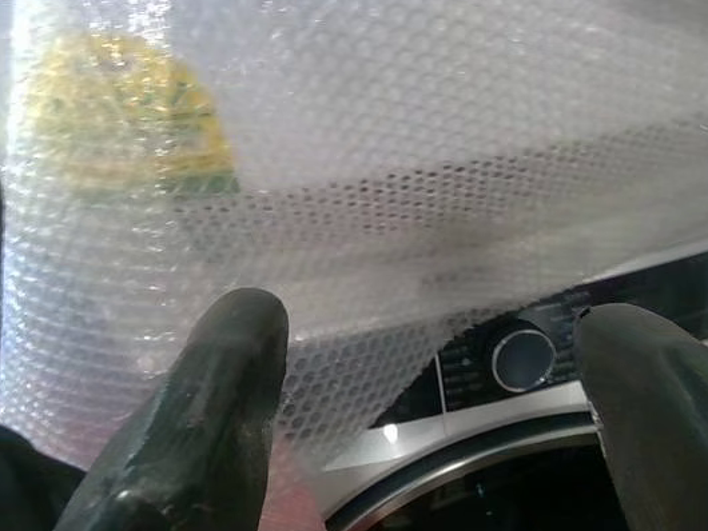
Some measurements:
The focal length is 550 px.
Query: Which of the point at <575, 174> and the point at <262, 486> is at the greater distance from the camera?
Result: The point at <575, 174>
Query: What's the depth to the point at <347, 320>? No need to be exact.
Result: 33cm
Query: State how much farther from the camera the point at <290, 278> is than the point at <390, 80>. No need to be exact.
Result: 6cm
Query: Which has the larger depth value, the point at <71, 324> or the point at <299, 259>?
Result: The point at <299, 259>
